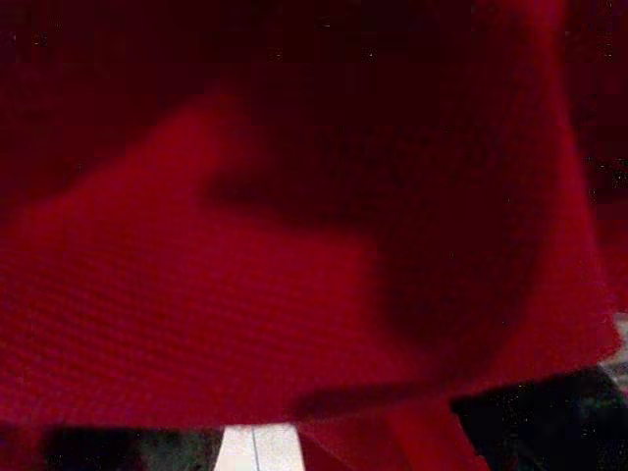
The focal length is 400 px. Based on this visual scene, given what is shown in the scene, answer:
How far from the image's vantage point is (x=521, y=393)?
6.3cm

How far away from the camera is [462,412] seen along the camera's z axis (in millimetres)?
62

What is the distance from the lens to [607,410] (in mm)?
56
